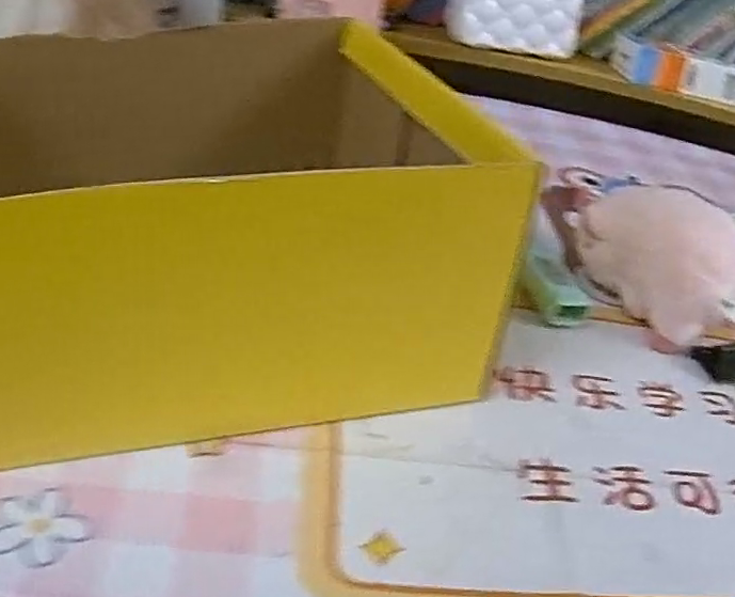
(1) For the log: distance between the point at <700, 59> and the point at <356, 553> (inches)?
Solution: 27.2 inches.
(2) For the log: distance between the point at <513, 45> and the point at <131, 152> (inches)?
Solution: 17.1 inches.
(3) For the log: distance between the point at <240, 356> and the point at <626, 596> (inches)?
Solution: 6.9 inches.
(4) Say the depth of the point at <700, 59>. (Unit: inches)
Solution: 29.9 inches.
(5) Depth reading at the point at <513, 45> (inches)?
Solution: 29.3 inches.
